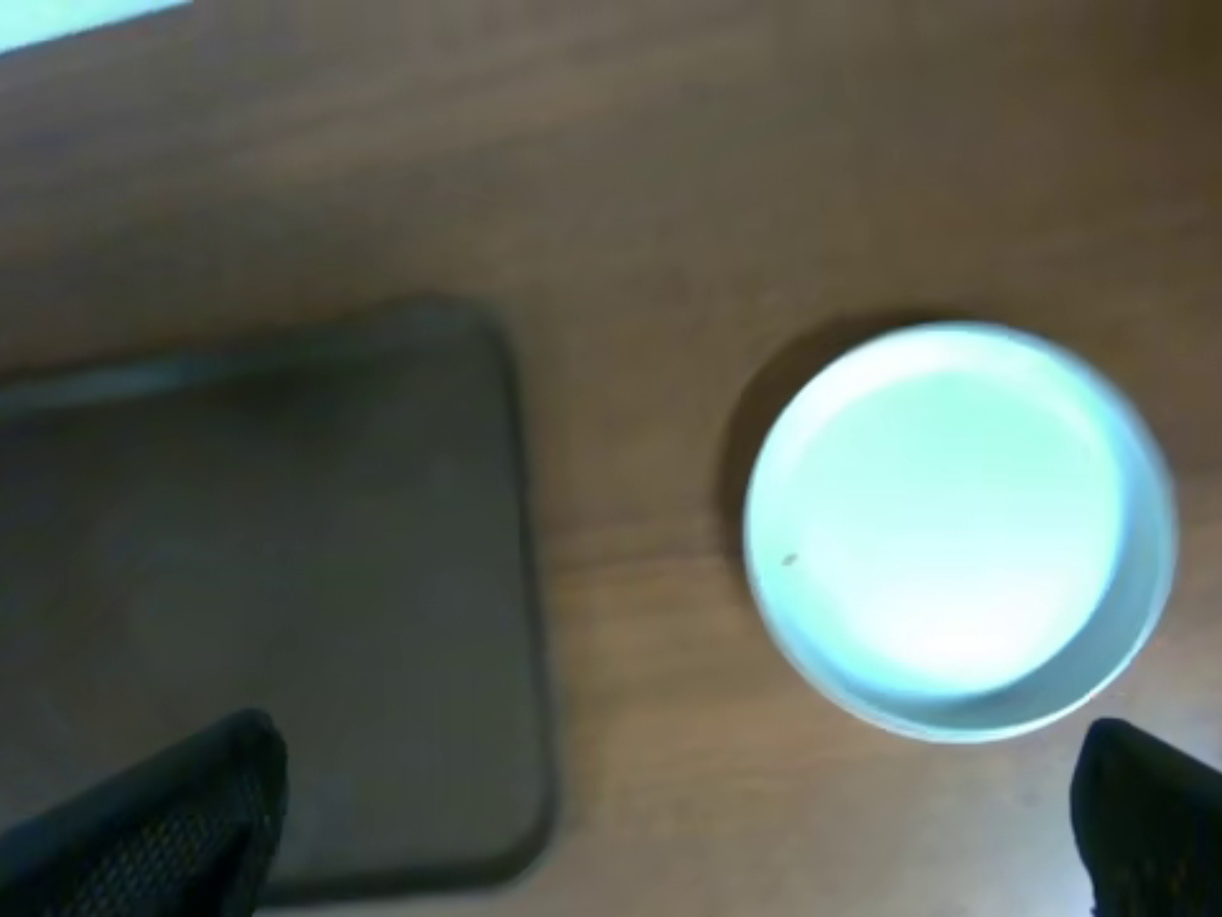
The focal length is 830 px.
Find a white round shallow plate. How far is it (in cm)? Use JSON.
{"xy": [963, 520], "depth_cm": 39.5}
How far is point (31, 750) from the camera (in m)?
0.443
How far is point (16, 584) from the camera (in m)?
0.464
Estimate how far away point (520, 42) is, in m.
0.491
